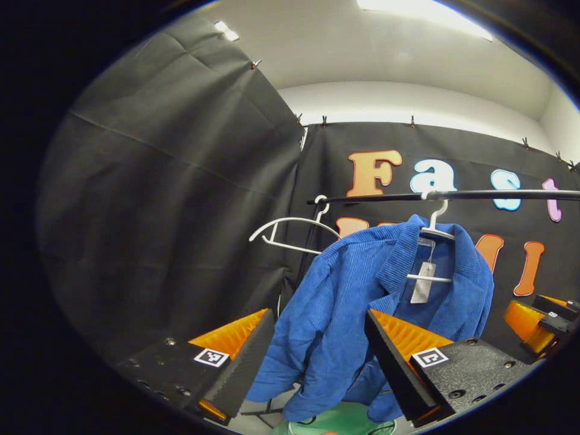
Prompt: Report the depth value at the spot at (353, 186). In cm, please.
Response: 89 cm

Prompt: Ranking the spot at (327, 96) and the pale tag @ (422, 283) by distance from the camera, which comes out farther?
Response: The spot at (327, 96)

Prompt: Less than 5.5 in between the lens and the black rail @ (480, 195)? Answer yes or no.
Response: No

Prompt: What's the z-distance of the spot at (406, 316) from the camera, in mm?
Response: 275 mm

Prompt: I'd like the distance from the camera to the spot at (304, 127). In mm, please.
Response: 1237 mm

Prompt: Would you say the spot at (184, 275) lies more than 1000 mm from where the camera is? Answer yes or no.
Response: No

